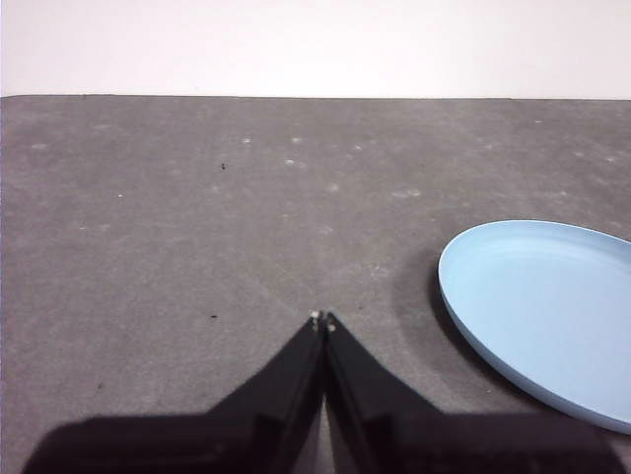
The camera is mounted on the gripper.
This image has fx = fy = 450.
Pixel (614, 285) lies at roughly 341 millimeters from the camera.
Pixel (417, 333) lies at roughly 296 millimeters from the camera.
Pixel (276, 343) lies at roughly 280 millimeters from the camera.
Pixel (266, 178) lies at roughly 481 millimeters from the camera.
